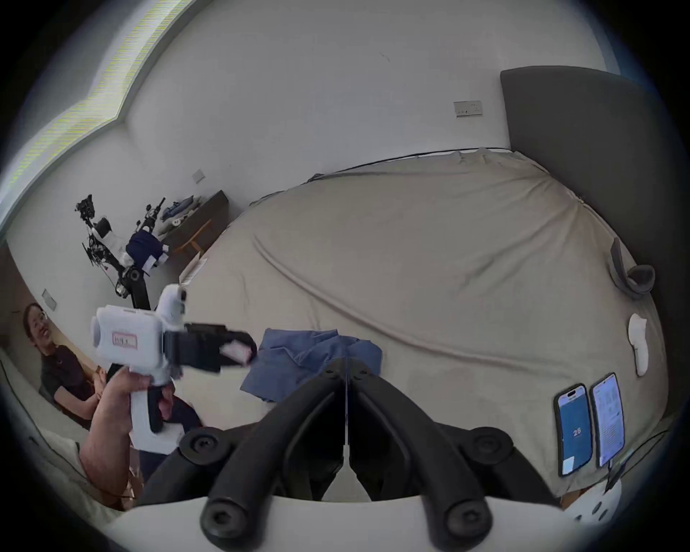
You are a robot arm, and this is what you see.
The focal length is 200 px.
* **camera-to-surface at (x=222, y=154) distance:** 1.29 m.
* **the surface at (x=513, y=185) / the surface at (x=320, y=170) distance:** 1.18 m.
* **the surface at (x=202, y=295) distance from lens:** 0.76 m.
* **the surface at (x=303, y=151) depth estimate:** 1.22 m.
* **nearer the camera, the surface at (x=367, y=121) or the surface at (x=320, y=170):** The surface at (x=367, y=121).
